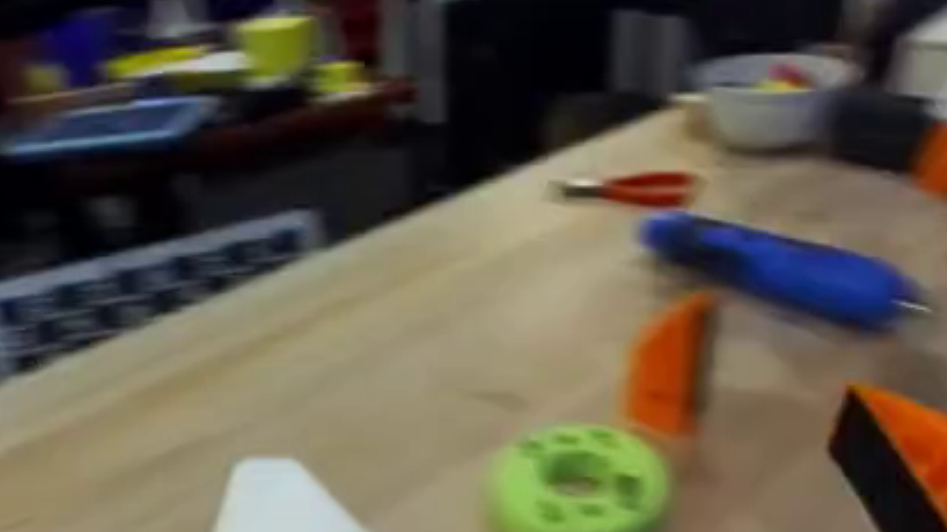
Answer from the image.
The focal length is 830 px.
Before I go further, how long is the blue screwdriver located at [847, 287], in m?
0.211
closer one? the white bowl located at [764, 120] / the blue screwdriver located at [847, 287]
blue screwdriver
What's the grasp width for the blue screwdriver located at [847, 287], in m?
0.044
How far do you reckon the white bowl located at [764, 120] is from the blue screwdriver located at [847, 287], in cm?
34.5
